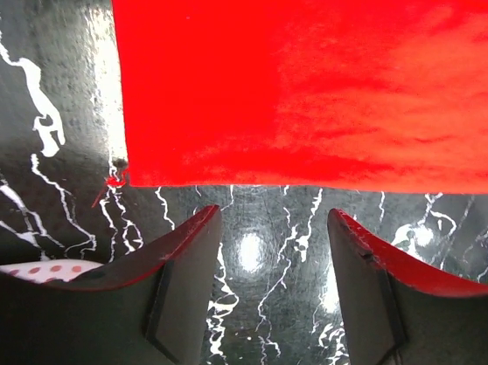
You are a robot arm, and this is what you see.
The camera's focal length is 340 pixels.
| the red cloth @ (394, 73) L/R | right |
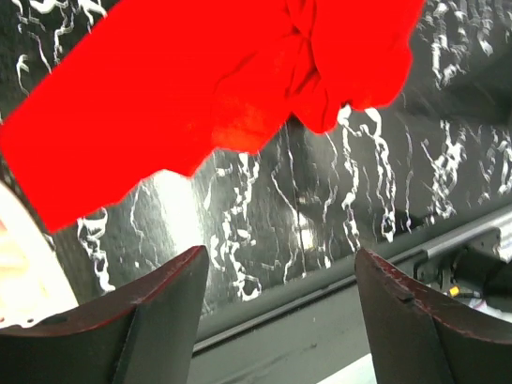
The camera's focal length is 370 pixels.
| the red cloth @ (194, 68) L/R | left |
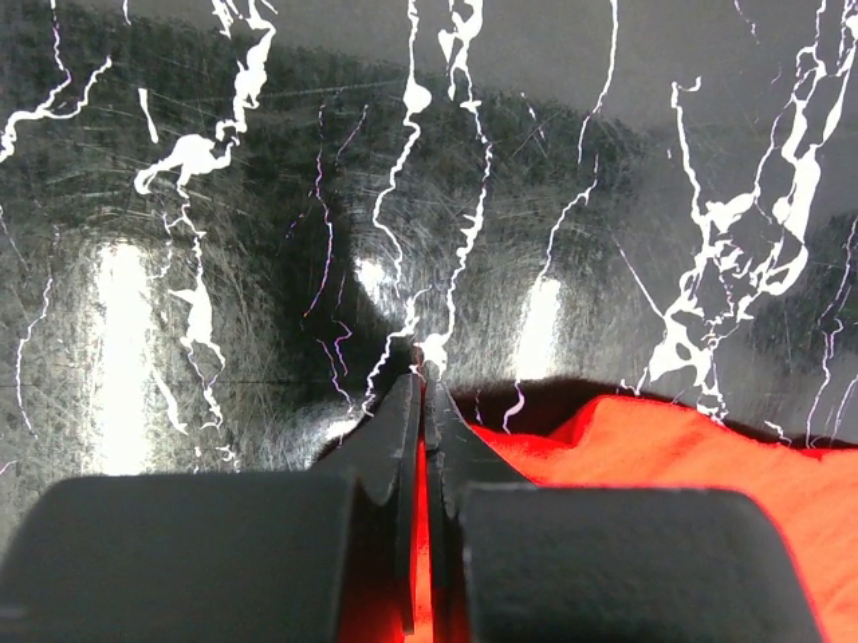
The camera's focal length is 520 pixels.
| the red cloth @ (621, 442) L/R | right |
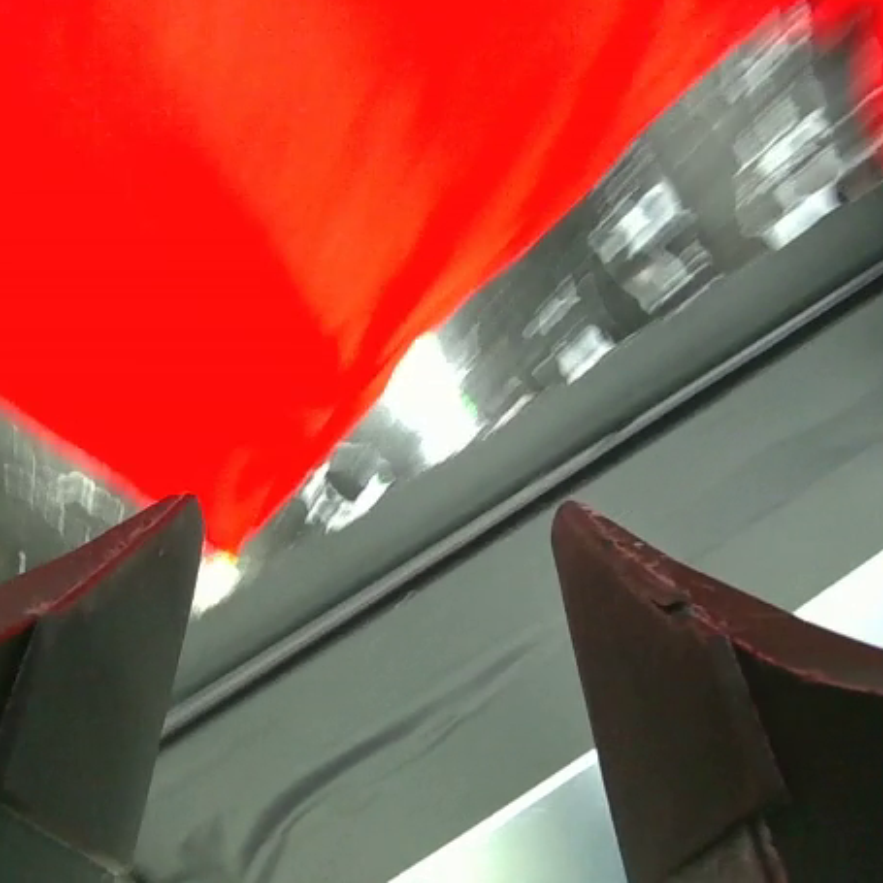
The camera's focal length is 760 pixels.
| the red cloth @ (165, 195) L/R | left |
